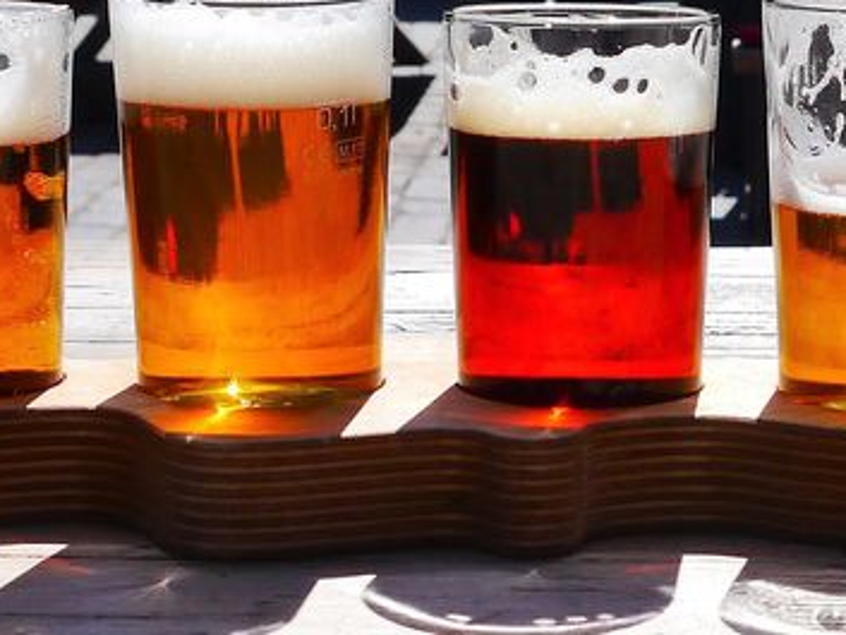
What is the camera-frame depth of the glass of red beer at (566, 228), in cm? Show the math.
Opposite edges: (581, 4), (581, 404)
Real size parallel to the image plane ≈ 7.3 cm
Apparent size = 404 − 4 = 400 px
Focal length ≈ 5260 px
Distance from the camera = focal length × real size ÷ apparent size = 5260 × 7.3 ÷ 400 = 96.0 cm
